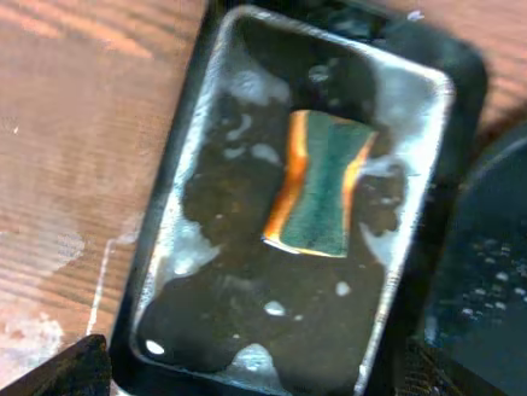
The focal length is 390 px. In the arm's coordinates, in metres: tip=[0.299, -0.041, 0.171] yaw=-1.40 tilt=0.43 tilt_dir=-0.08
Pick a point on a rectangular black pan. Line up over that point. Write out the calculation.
Rectangular black pan: at (173, 181)
Where the gripper would land: (223, 256)
Offset right in the picture ≈ -0.034 m
Offset up in the picture ≈ 0.050 m
Picture right, in the arm's axes = (cos(yaw), sin(yaw)) = (cos(-1.40), sin(-1.40)) = (0.170, -0.985)
Picture up, in the arm's axes = (-sin(yaw), cos(yaw)) = (0.985, 0.170)
Move = offset right * picture right + offset up * picture up = -0.034 * (0.170, -0.985) + 0.050 * (0.985, 0.170) = (0.043, 0.042) m
Target = tip + move = (0.299, -0.041) + (0.043, 0.042) = (0.342, 0.001) m
Length of the move = sqrt(0.043^2 + 0.042^2) = 0.060 m
Lined up before the move (within 0.02 m)? 0.060 >= 0.02, so no
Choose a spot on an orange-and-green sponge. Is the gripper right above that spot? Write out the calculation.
Orange-and-green sponge: at (322, 181)
Where the gripper would land: (223, 256)
Offset right in the picture ≈ 0.061 m
Offset up in the picture ≈ 0.051 m
Picture right, in the arm's axes = (cos(yaw), sin(yaw)) = (cos(-1.40), sin(-1.40)) = (0.170, -0.985)
Picture up, in the arm's axes = (-sin(yaw), cos(yaw)) = (0.985, 0.170)
Move = offset right * picture right + offset up * picture up = 0.061 * (0.170, -0.985) + 0.051 * (0.985, 0.170) = (0.061, -0.051) m
Target = tip + move = (0.299, -0.041) + (0.061, -0.051) = (0.360, -0.092) m
Length of the move = sqrt(0.061^2 + (-0.051)^2) = 0.080 m
Lined up (within 0.02 m)? 0.080 >= 0.02, so no
